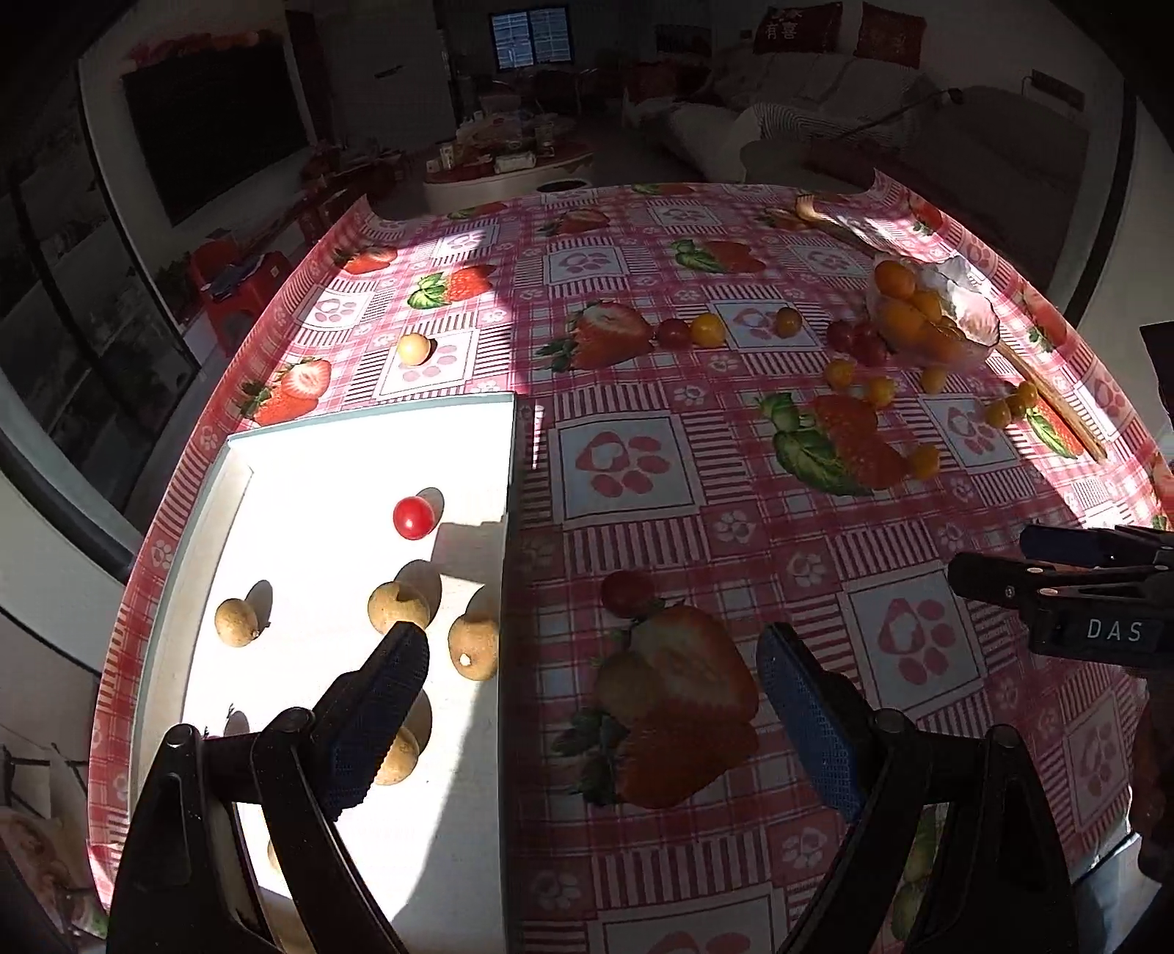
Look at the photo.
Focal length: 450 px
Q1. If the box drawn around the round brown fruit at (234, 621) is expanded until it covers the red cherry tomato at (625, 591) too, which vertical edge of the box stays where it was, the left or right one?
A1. Left

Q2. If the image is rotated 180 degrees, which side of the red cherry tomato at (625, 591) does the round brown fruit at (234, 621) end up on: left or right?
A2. Right

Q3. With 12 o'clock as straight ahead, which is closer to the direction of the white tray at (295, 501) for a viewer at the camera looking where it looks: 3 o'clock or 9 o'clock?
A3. 9 o'clock

